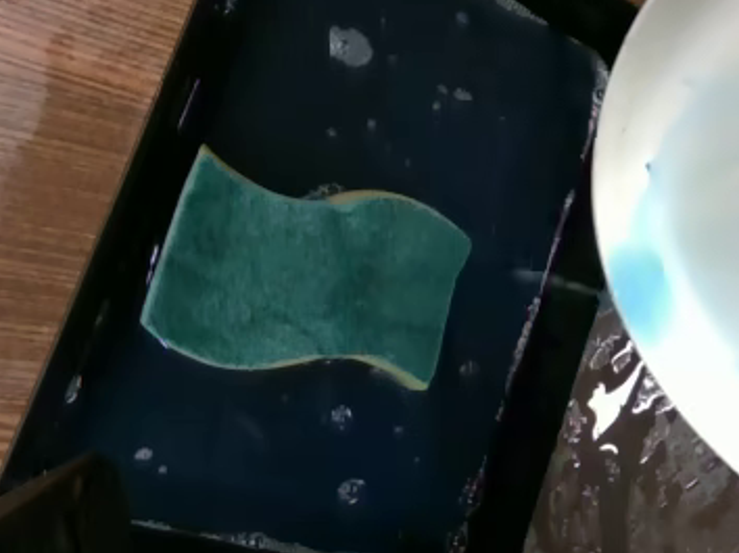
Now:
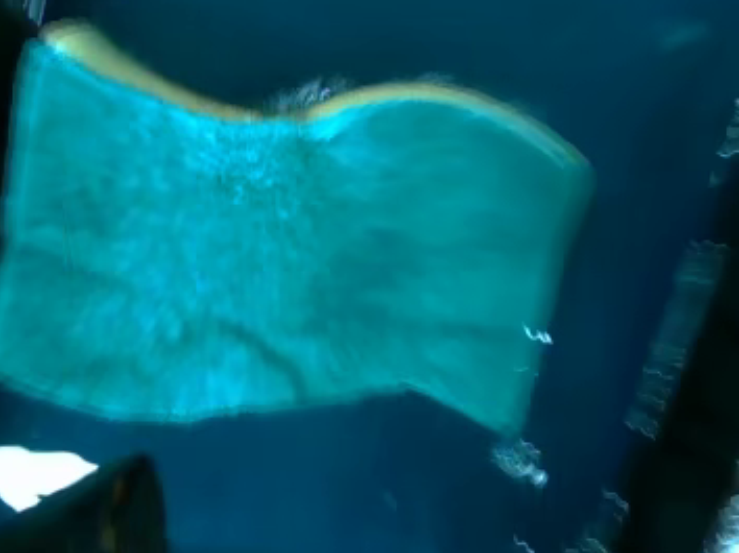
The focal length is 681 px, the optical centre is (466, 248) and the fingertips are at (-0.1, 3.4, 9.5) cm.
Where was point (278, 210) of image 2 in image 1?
[319, 248]
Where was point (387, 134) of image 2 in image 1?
[376, 213]
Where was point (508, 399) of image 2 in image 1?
[429, 368]
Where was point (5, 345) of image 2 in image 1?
[155, 316]
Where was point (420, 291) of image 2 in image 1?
[383, 302]
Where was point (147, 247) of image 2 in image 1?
[239, 266]
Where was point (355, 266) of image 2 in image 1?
[353, 284]
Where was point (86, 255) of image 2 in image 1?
[206, 268]
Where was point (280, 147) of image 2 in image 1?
[323, 214]
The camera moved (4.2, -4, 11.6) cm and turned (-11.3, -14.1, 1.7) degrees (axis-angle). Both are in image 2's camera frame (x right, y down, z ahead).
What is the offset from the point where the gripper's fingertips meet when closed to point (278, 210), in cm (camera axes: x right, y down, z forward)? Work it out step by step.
Match in image 1: (319, 248)
Lens distortion: small
Without the rotation = (319, 248) rotated by (11.3, 14.1, -1.7) degrees = (486, 115)
Parallax in x = 486 - 278 = 208 px
Pixels from centre = 486 - 466 = 20 px
Depth = (focal length * move right - pixels from centre * move ahead) / parallax = (681 * 4.2 - 20 * 11.6) / 208 = (2860.2 - 232) / 208 = 2628.2 / 208 = 12.6 cm
Right of the camera = (x - centre x) * depth / focal length = (278 - 466) * 12.6 / 681 = -3.5 cm
Down from the camera = (y - centre y) * depth / focal length = (210 - 248) * 12.6 / 681 = -0.7 cm
Offset = (right, down, depth) - fingertips = (-3.5, -0.7, 12.6) - (-0.1, 3.4, 9.5) = (-3.4, -4.1, 3.1) cm
Is that point where the fingertips would close? no
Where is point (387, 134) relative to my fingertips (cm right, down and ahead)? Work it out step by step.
Match in image 1: (376, 213)
Lens distortion: small
Without the rotation = (376, 213) rotated by (11.3, 14.1, -1.7) degrees = (542, 75)
Parallax in x = 542 - 387 = 155 px
Pixels from centre = 542 - 466 = 76 px
Depth = (focal length * move right - pixels from centre * move ahead) / parallax = (681 * 4.2 - 76 * 11.6) / 155 = (2860.2 - 881.6) / 155 = 1978.6 / 155 = 12.8 cm
Right of the camera = (x - centre x) * depth / focal length = (387 - 466) * 12.8 / 681 = -1.5 cm
Down from the camera = (y - centre y) * depth / focal length = (134 - 248) * 12.8 / 681 = -2.1 cm
Offset = (right, down, depth) - fingertips = (-1.5, -2.1, 12.8) - (-0.1, 3.4, 9.5) = (-1.4, -5.5, 3.3) cm
Is that point where the fingertips would close? no
